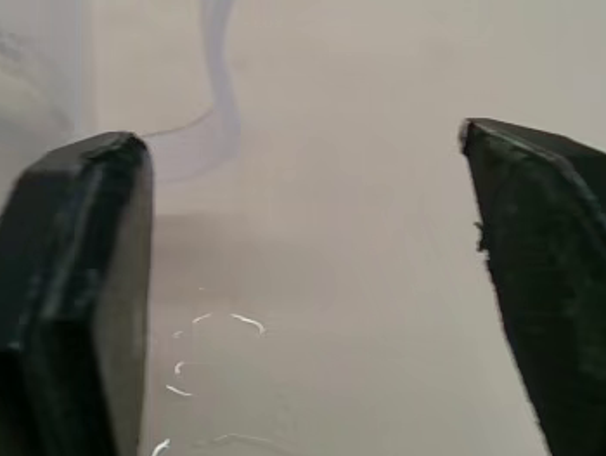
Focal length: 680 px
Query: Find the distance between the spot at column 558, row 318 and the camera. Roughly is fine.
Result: 7cm
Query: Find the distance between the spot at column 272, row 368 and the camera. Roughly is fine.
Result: 14cm
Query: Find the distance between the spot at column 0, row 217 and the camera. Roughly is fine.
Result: 7cm
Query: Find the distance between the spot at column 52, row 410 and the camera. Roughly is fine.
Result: 6cm
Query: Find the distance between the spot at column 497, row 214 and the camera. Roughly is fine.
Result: 9cm
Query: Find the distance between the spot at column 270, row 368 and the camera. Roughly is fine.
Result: 14cm
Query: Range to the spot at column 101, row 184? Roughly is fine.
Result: 7cm
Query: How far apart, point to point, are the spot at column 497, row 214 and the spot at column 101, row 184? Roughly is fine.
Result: 5cm
